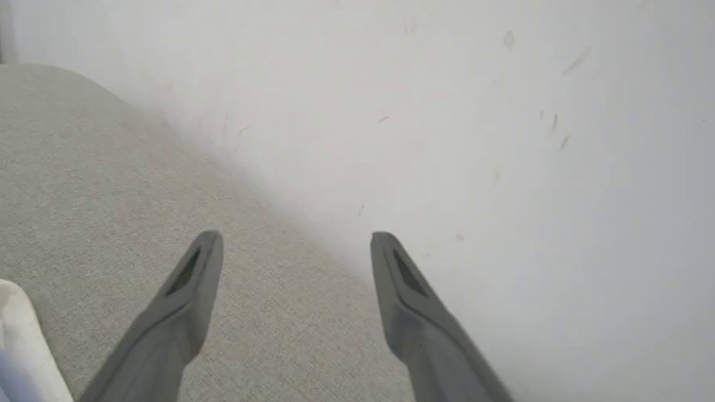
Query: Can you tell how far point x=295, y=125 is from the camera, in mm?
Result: 567mm
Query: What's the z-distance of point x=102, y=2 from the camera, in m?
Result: 0.693m
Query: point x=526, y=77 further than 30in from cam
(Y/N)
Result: N
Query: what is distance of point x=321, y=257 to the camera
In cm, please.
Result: 41.5cm
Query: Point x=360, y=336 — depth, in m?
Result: 0.331m
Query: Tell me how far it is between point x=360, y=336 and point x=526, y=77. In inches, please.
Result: 12.0in
